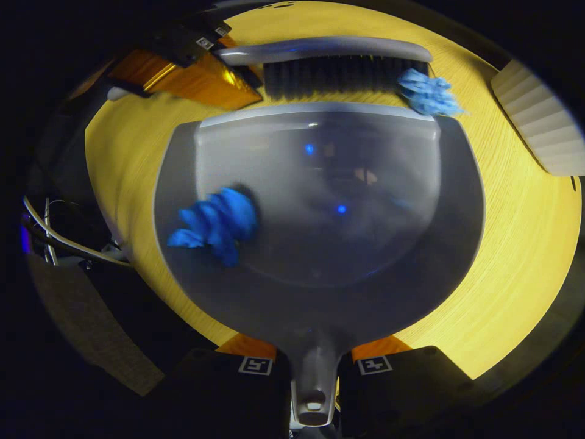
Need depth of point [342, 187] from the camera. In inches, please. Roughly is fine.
approximately 5 inches
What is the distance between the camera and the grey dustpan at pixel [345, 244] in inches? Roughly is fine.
approximately 5 inches
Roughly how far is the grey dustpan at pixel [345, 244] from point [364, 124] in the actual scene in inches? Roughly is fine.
approximately 4 inches
